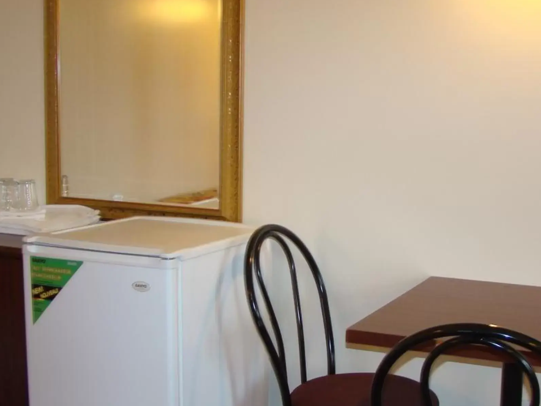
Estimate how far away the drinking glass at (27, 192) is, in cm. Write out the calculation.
Edges: (25, 178), (29, 210)
True size ≈ 10.9 cm
Apparent size = √((29 − 25)² + (210 − 178)²) = 32 px
Focal length ≈ 820 px
Depth = focal length × true size / apparent size = 820 × 10.9 / 32 = 279.3 cm
